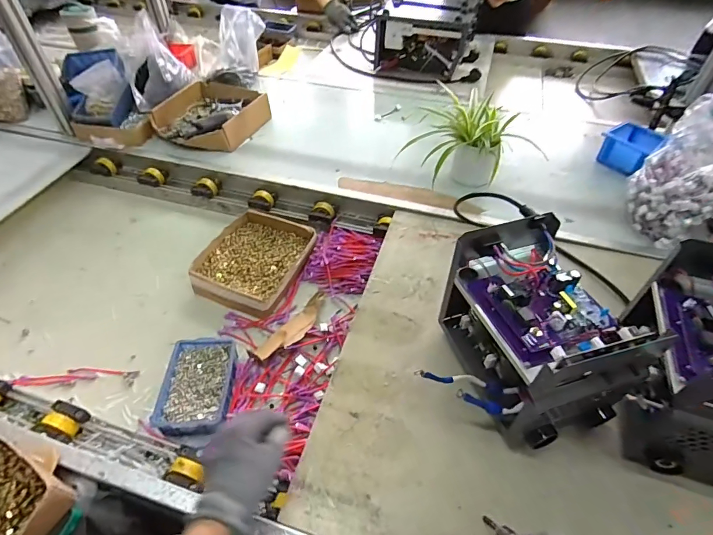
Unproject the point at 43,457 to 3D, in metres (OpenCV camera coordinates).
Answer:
(-0.397, 0.241, 0.514)

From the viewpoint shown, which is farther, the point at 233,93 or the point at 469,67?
the point at 469,67

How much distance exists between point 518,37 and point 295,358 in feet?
5.19

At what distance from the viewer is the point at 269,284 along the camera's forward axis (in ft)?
2.56

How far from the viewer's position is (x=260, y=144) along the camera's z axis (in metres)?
1.04

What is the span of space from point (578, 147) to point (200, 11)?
1.76 metres

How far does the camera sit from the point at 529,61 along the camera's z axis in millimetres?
1562

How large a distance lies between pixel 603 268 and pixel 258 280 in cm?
63.1

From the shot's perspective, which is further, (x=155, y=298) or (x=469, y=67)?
(x=469, y=67)

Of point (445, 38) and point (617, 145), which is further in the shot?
point (445, 38)

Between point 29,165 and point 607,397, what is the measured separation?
1.27 metres

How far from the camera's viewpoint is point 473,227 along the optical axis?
2.580 feet

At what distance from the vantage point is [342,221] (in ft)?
2.93

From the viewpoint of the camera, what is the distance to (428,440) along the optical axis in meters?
0.54

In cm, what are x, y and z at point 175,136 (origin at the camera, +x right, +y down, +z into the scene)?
(-44.5, -32.2, 99.4)

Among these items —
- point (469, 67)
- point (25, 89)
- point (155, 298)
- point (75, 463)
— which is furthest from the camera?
point (469, 67)

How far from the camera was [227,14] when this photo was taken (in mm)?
1216

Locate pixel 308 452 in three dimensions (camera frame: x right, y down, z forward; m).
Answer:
(-0.063, 0.240, 0.528)

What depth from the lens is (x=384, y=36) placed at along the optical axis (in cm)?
125.5

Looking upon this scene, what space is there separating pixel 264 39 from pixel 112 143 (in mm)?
921

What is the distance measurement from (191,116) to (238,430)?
91.6cm

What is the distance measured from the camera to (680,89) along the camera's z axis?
1.07 m

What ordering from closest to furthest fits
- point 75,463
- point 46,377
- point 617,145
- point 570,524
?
point 570,524
point 75,463
point 46,377
point 617,145
